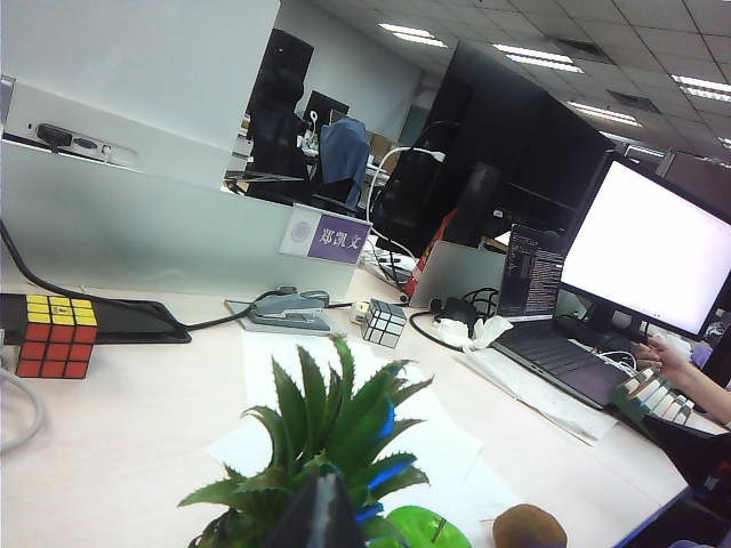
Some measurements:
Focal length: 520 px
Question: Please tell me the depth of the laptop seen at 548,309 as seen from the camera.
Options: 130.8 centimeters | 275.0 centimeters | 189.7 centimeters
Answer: 130.8 centimeters

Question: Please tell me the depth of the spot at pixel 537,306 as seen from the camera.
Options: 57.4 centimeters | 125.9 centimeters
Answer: 125.9 centimeters

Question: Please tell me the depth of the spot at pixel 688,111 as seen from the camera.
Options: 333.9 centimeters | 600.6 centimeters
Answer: 600.6 centimeters

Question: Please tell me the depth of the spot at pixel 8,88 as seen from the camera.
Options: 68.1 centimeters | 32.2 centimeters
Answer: 68.1 centimeters

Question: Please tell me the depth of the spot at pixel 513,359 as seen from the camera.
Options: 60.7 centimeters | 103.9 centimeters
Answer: 103.9 centimeters

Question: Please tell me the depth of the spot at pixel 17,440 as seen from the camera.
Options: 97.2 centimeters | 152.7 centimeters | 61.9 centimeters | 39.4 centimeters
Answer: 39.4 centimeters

